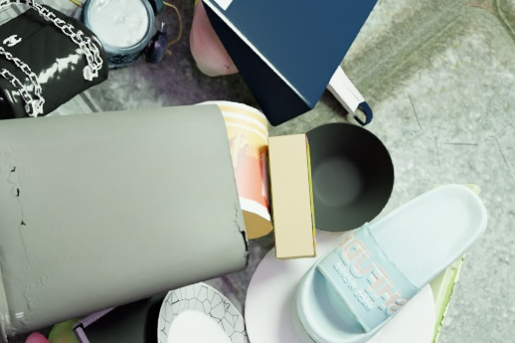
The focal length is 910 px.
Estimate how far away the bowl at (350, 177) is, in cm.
104.9
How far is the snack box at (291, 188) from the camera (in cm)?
98.7
